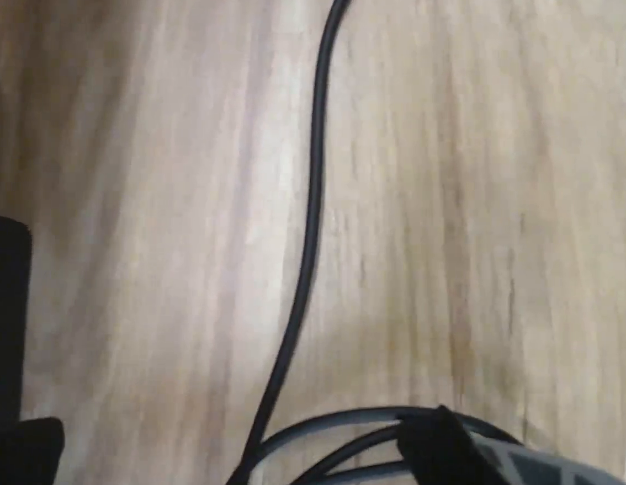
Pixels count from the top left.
Q: How far is the surface at column 601, row 346 from the surface at column 272, row 205? I need it in inches.
A: 3.5
Q: Give me the range from the camera to the surface at column 228, row 15. I need it in inches.
A: 5.7
Q: What is the depth value of the surface at column 601, row 346? I need it in inches.
A: 5.2
Q: Estimate the distance from the camera to the surface at column 600, row 361. I need it in inches.
A: 5.2
Q: Checking: how far is the surface at column 228, row 33 from the surface at column 333, row 95? I need it in inches.
A: 1.3
